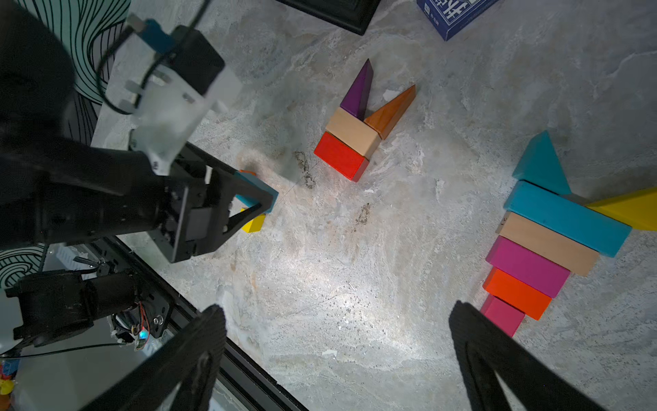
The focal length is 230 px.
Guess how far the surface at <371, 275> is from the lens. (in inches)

about 11.1 in

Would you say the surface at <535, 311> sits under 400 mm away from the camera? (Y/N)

Y

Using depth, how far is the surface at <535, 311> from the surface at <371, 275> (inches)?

about 6.3 in

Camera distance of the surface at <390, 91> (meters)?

about 0.286 m

